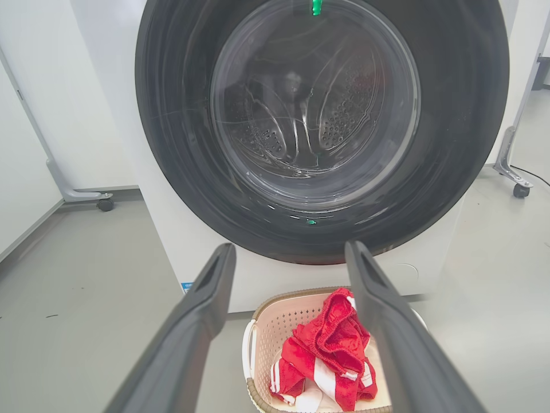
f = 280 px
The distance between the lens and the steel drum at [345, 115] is 0.453 meters.
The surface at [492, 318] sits 0.591 meters from the camera.
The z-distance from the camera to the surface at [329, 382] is 0.436 meters.
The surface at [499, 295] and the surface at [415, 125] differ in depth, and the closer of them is the surface at [415, 125].
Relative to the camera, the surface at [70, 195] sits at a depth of 1.189 meters.
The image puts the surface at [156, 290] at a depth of 0.758 meters.
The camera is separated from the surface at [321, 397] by 0.455 meters.
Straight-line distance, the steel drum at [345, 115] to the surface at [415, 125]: 0.108 meters.
